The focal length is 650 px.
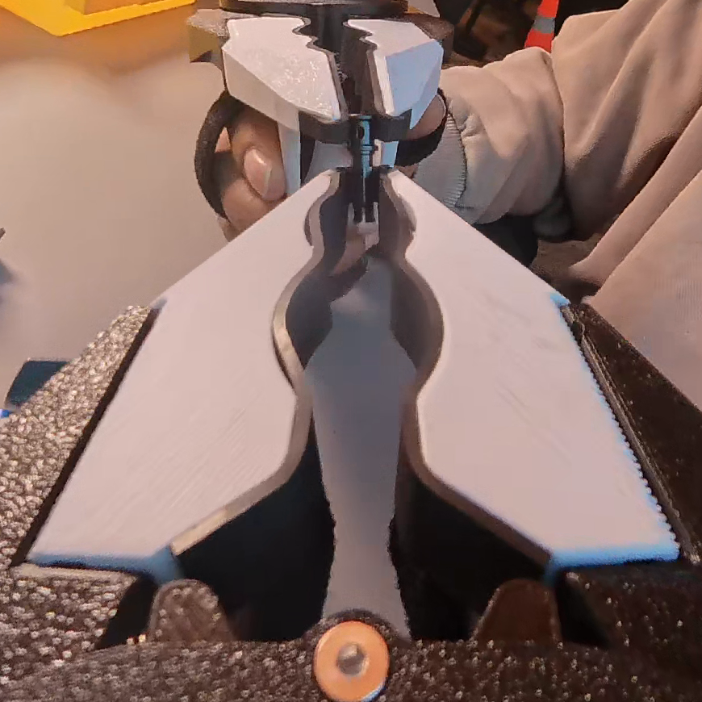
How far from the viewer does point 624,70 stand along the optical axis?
0.358m

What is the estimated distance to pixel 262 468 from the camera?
0.076 meters

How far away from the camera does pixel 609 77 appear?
37.2 centimetres

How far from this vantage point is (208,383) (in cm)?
8.6

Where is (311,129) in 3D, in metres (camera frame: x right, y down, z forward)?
(-0.009, -0.051, 0.141)

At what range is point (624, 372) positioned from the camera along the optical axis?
0.085 m

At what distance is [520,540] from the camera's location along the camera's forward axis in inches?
2.71

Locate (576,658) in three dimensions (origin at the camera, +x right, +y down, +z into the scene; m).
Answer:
(0.018, 0.024, 0.056)

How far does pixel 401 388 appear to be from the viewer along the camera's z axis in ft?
1.015

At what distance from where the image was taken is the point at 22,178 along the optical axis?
300 millimetres

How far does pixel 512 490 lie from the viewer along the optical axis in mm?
73

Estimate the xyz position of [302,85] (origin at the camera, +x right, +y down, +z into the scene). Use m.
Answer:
(-0.012, -0.064, 0.147)
